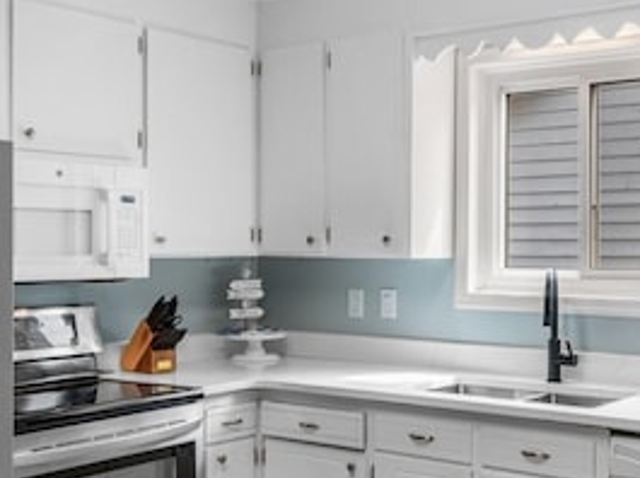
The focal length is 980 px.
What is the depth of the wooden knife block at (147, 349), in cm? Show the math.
Endpoints: (119, 357), (175, 357)
Physical size ≈ 20.9 cm
Size in pixels = 175 - 119 = 56 px
Depth = focal length × physical size / size in pixels = 980 × 20.9 / 56 = 365.8 cm
